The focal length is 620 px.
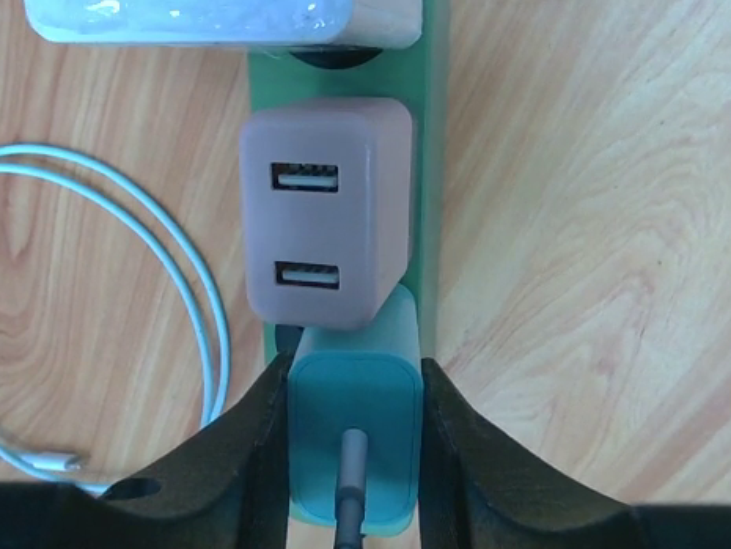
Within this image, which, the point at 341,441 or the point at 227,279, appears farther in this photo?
the point at 227,279

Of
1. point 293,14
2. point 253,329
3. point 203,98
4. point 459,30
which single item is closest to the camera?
point 293,14

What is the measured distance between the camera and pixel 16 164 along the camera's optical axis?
21.0 cm

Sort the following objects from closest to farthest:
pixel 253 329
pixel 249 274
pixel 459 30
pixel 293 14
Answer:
pixel 293 14, pixel 249 274, pixel 459 30, pixel 253 329

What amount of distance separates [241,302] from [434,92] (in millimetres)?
101

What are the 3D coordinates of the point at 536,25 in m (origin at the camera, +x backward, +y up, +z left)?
(-0.158, 0.064, -0.044)

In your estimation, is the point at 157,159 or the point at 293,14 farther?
the point at 157,159

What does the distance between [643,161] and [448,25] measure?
0.062 metres

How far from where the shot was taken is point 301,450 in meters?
0.122

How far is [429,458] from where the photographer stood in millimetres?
118

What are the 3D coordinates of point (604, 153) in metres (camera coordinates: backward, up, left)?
(-0.164, 0.032, -0.064)

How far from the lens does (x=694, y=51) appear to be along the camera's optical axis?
152 mm

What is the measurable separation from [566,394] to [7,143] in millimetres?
204

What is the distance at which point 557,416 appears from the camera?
19.2cm

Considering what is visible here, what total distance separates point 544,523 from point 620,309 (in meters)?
0.136

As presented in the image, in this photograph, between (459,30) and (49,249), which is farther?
(49,249)

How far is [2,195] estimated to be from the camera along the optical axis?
0.715 ft

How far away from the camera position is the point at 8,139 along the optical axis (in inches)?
8.24

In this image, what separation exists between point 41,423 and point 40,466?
0.064ft

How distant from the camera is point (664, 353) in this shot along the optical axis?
177 mm

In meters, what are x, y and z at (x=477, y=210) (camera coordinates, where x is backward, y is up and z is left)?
(-0.178, 0.018, -0.032)

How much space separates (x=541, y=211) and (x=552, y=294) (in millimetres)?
25

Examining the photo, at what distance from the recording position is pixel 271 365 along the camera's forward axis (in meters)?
0.132
